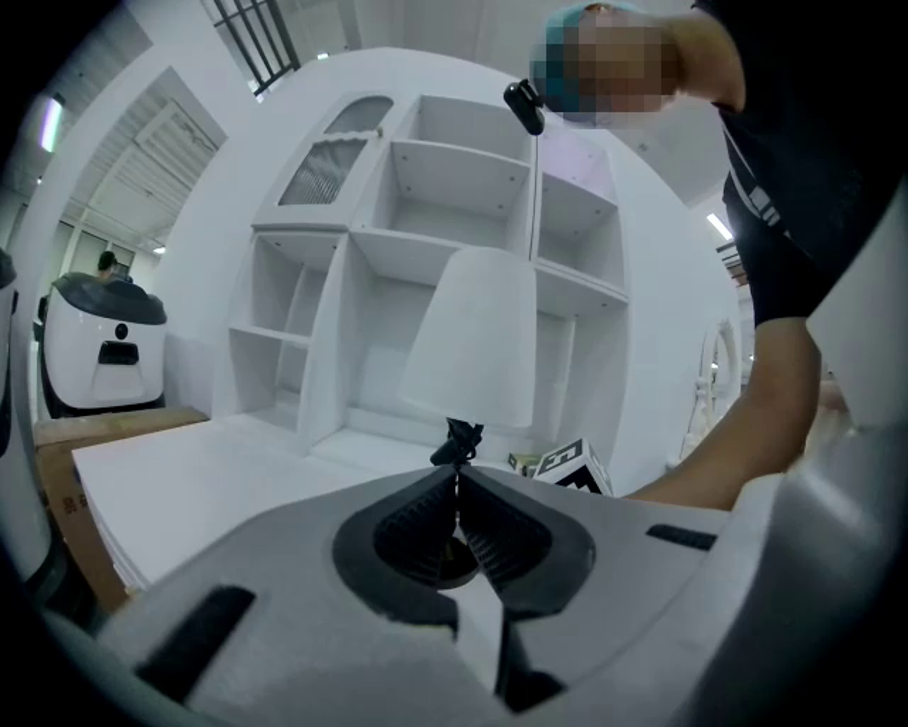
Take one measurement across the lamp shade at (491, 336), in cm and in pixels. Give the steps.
Real size ~ 11.1 cm
Edges: (421, 324), (535, 345)
Apparent size = sqrt((535 - 421)**2 + (345 - 324)**2) = 116 px
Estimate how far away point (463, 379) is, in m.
0.175
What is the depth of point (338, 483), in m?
0.338
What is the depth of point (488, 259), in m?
0.196
